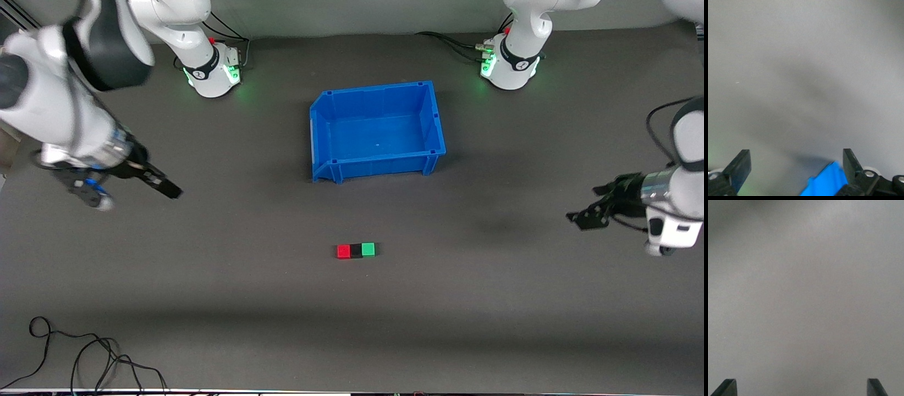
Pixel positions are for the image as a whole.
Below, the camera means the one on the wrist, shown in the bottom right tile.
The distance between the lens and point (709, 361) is 52cm.
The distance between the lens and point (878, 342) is 50cm.
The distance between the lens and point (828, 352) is 51cm.
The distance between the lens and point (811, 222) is 48cm.
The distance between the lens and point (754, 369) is 52cm.
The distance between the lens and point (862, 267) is 49cm.
